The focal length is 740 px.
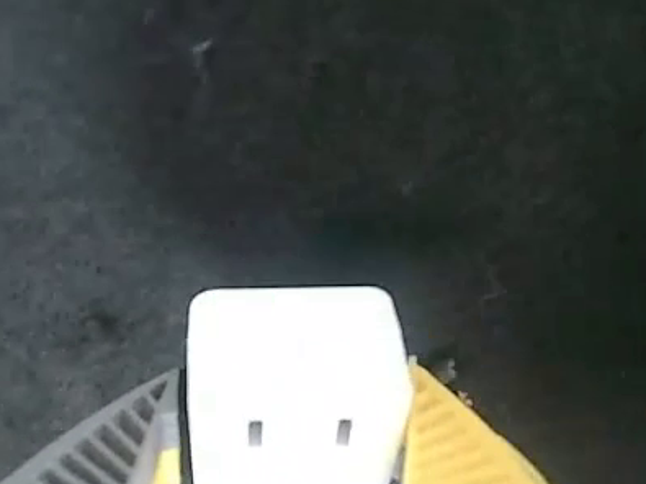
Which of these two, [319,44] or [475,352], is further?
[475,352]

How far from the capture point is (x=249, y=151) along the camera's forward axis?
12.8 cm

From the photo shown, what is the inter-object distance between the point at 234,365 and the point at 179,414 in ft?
0.057

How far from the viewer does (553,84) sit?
130 mm

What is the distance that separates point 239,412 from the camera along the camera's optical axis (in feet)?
0.339

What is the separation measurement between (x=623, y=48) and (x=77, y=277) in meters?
0.100

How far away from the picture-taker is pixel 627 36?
12.8 cm

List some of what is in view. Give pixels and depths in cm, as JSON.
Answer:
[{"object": "white outlet socket", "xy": [293, 440], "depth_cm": 10.8}]

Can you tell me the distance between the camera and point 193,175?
128 millimetres

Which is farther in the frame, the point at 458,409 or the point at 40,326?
the point at 40,326

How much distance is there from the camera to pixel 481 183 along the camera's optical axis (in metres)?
0.136

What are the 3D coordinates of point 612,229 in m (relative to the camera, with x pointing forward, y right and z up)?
(0.143, 0.052, 0.002)

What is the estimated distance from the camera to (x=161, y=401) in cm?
11.4

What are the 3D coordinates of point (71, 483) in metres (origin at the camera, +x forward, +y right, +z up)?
(0.093, -0.033, -0.032)

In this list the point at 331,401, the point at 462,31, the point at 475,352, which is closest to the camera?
the point at 331,401

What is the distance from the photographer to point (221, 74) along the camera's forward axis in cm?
12.2

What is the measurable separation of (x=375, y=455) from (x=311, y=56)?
0.208ft
